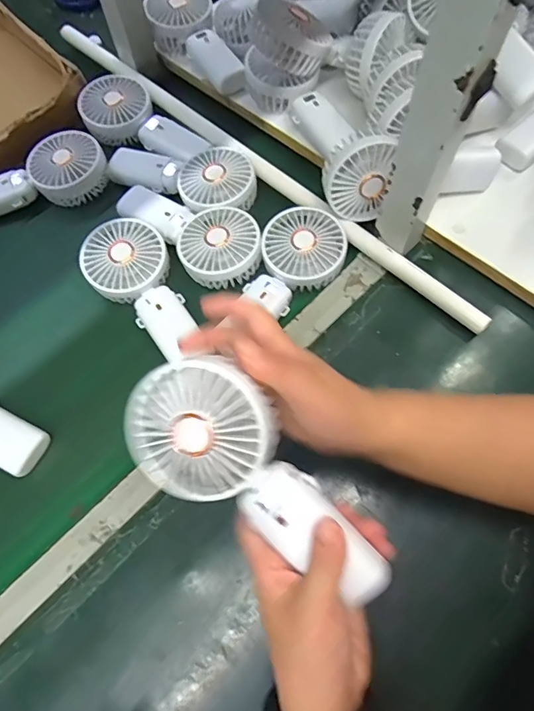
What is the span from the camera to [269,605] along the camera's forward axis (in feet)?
0.892

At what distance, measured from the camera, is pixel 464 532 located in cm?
39.8

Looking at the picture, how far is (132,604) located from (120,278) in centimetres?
30.2

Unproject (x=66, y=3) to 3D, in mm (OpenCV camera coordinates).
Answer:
(-306, -537, 693)

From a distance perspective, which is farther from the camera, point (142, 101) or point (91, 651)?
point (142, 101)

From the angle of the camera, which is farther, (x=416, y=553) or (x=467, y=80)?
(x=416, y=553)

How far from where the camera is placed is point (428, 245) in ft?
1.634

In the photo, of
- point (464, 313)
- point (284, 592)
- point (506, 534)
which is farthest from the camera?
point (464, 313)

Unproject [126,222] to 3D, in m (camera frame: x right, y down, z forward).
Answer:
(-0.151, -0.144, 0.489)

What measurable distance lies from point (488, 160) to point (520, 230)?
80 mm

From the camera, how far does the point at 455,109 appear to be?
322 millimetres

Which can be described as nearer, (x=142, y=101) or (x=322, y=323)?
(x=322, y=323)

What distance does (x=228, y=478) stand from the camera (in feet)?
0.906

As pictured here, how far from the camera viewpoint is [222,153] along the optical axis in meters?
0.526

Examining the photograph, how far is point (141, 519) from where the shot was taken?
0.398 meters

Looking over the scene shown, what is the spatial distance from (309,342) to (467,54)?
10.28 inches

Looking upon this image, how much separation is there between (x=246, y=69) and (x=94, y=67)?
0.252 m

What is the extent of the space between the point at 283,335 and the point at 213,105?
0.429m

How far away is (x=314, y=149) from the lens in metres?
0.531

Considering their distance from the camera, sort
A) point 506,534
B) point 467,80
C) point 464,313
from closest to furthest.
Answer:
point 467,80 < point 506,534 < point 464,313

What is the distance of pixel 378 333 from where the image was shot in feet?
1.514

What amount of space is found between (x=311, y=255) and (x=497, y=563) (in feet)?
1.083

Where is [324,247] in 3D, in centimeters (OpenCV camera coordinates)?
(6.1, -11.3, 47.8)
